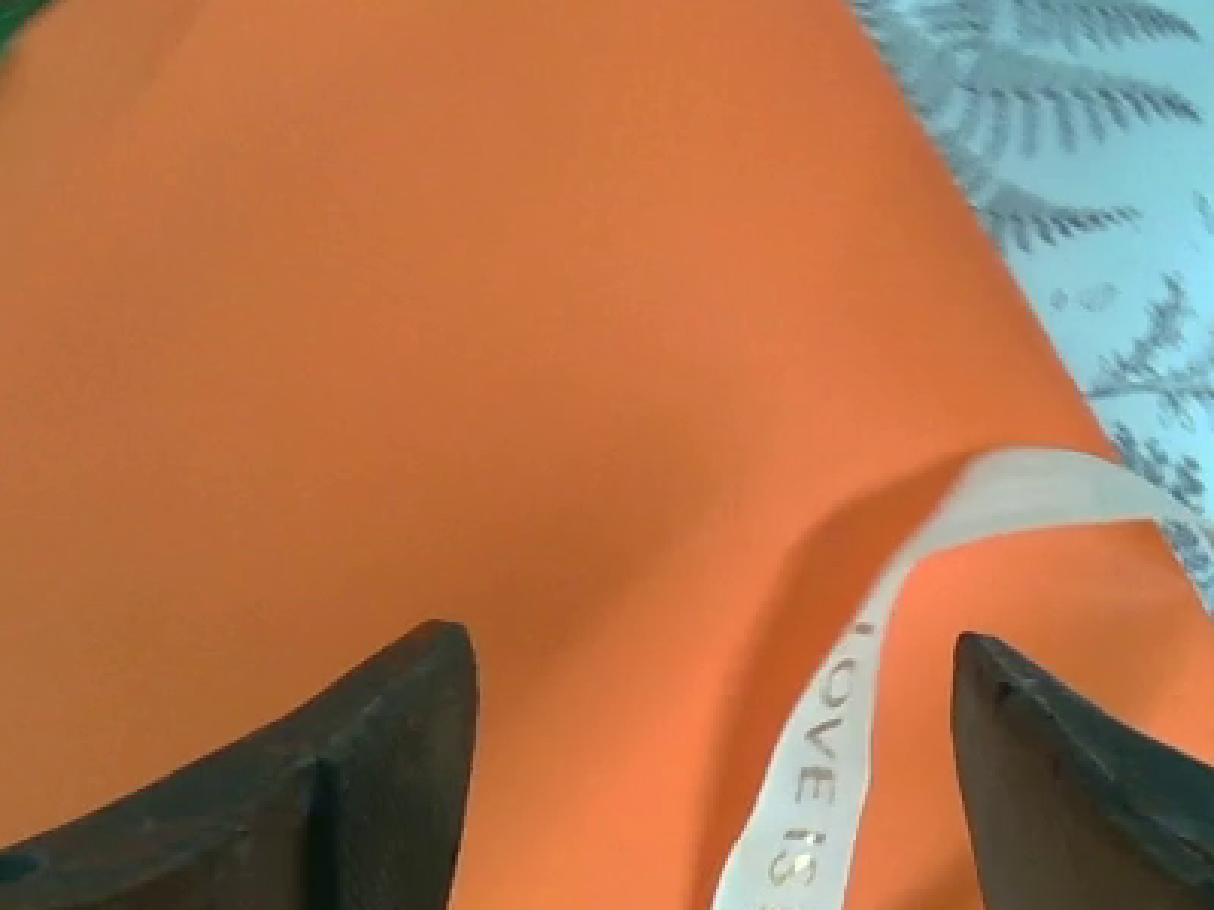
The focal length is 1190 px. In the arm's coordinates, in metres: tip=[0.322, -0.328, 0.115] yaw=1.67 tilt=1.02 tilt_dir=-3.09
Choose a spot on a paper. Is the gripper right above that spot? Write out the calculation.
Paper: pixel (350, 323)
Spot straight below the gripper: (682, 660)
Gap right in the picture ≈ -0.060 m
Gap up in the picture ≈ 0.058 m
Picture right, in the arm's axes = (cos(yaw), sin(yaw)) = (cos(1.67), sin(1.67)) = (-0.099, 0.995)
Picture up, in the arm's axes = (-sin(yaw), cos(yaw)) = (-0.995, -0.099)
Move = gap right · picture right + gap up · picture up = -0.060 · (-0.099, 0.995) + 0.058 · (-0.995, -0.099) = (-0.052, -0.065) m
Goal = tip + move = (0.322, -0.328) + (-0.052, -0.065) = (0.270, -0.393) m
Length of the move = √((-0.052)² + (-0.065)²) = 0.083 m
Lined up (within 0.02 m)? 0.083 ≥ 0.02, so no
